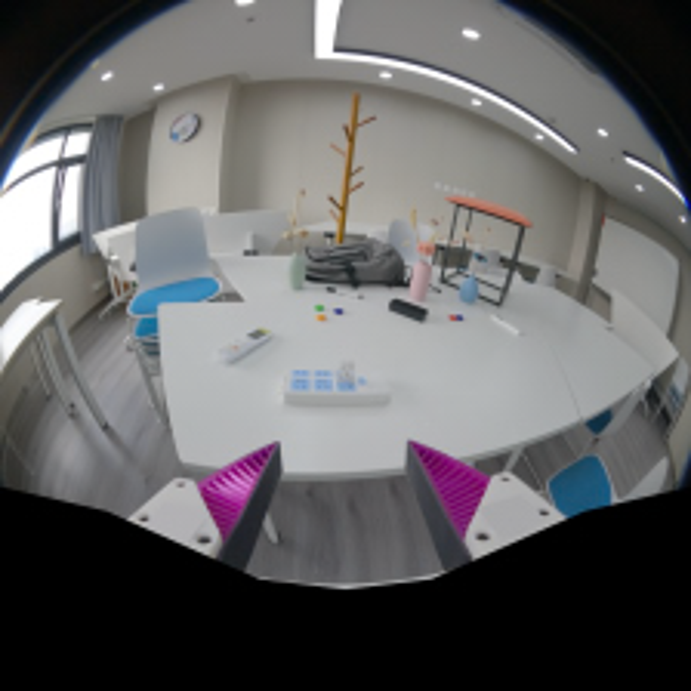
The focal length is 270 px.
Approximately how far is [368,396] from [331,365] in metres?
0.147

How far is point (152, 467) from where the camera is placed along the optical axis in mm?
1021

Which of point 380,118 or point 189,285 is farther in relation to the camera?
point 380,118

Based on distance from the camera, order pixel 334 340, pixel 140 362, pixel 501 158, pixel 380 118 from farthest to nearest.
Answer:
pixel 501 158 → pixel 380 118 → pixel 140 362 → pixel 334 340

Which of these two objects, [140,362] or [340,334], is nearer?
[340,334]

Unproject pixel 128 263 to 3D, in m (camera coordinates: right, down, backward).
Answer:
(-1.796, -0.665, -1.583)

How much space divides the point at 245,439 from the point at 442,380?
1.524ft

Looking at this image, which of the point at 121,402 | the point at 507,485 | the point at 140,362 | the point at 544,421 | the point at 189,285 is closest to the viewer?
the point at 507,485

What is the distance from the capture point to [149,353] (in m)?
1.010

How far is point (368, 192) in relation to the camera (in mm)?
2769

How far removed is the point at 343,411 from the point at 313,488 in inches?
33.73

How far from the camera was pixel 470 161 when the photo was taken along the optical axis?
8.262 feet

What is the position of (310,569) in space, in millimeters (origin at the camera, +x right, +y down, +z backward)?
(-147, 919, -800)

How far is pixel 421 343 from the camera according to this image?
77.2 centimetres

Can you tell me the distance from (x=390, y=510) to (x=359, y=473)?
0.904m

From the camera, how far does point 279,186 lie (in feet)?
8.574

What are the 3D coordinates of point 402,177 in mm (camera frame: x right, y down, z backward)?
(661, -1952, -2669)

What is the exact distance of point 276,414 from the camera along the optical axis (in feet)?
1.606

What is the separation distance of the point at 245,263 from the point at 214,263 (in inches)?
8.20

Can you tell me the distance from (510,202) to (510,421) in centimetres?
365.0

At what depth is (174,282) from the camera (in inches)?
46.15

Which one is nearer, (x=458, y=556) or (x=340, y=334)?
(x=458, y=556)

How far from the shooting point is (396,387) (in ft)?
1.958
